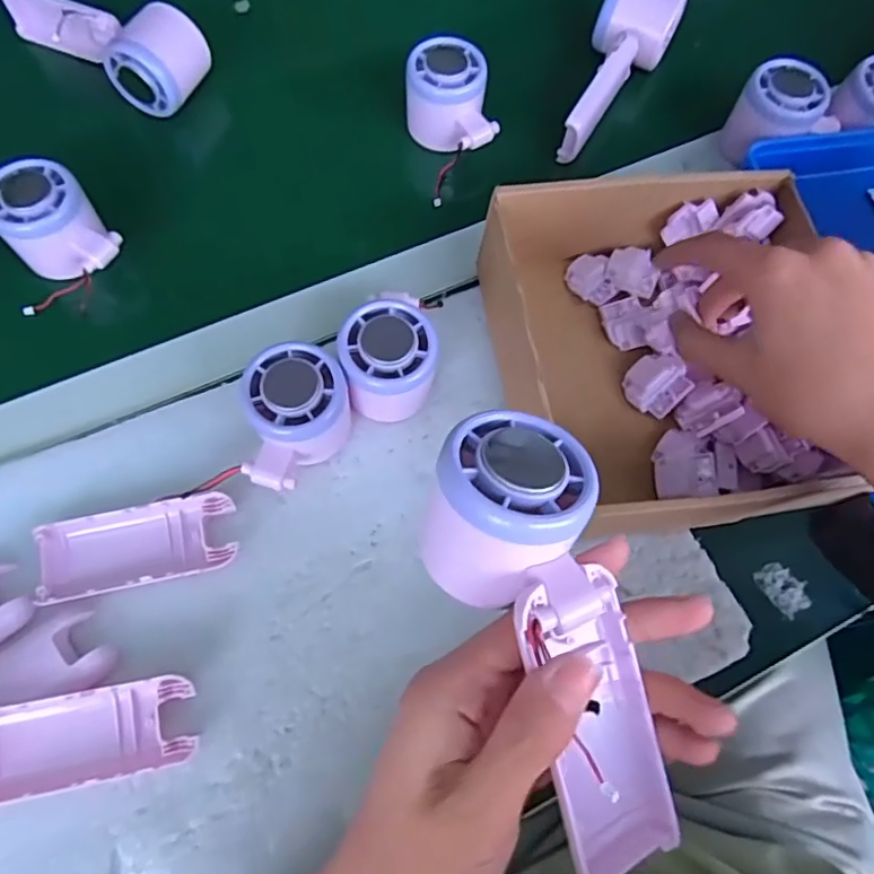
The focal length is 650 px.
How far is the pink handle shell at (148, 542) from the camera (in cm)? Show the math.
Edge pixels: (36, 588), (238, 547)
Physical size ≈ 11.2 cm
Size in pixels = √((238 − 36)² + (588 − 547)²) = 206 px
Depth = focal length × physical size / size in pixels = 650 × 11.2 / 206 = 35.3 cm
